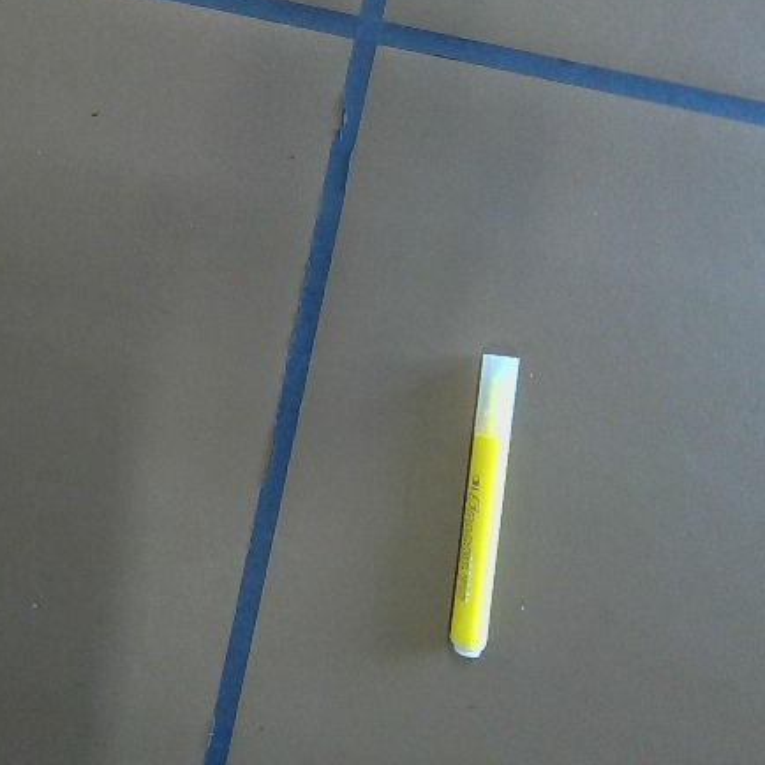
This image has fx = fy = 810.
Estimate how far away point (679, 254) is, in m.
0.361
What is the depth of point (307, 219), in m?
0.358
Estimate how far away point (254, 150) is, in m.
0.357
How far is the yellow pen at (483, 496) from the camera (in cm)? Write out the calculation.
Real size ≈ 13.3 cm
Endpoints: (465, 656), (500, 357)
Size in pixels = √((500 − 465)² + (656 − 357)²) = 301 px
Distance = focal length × real size ÷ size in pixels = 810 × 13.3 ÷ 301 = 35.8 cm
